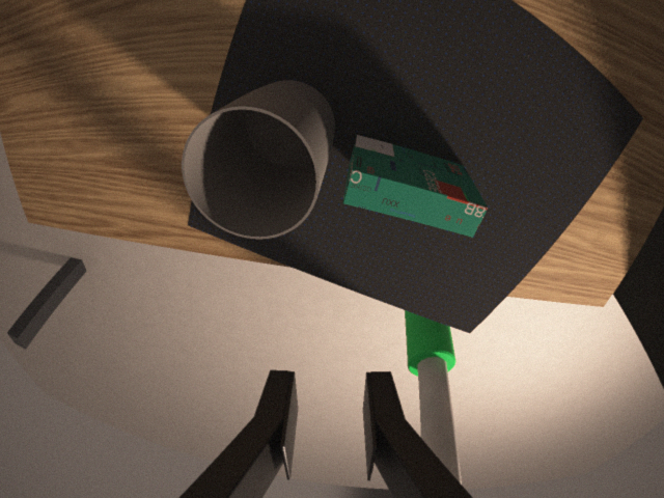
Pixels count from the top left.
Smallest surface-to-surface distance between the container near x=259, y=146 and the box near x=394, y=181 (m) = 0.022
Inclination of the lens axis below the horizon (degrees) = 53
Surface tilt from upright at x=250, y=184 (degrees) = 1
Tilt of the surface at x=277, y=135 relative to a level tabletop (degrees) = 0
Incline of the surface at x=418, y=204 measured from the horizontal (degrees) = 0
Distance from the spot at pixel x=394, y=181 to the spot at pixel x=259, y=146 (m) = 0.182
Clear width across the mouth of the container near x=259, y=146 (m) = 0.108
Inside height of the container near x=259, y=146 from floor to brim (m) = 0.146
